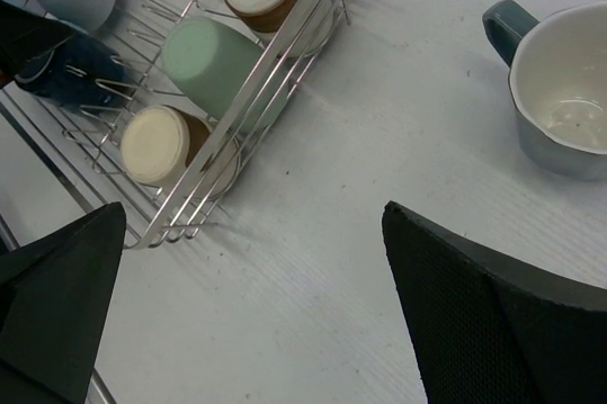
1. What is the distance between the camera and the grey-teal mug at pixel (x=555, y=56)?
About 25.5 cm from the camera.
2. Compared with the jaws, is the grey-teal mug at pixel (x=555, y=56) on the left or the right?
Going by the photo, right.
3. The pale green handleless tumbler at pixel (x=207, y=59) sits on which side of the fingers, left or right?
Easy: left.
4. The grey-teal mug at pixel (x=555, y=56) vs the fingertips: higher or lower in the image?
In the image, the grey-teal mug at pixel (x=555, y=56) appears higher than the fingertips.
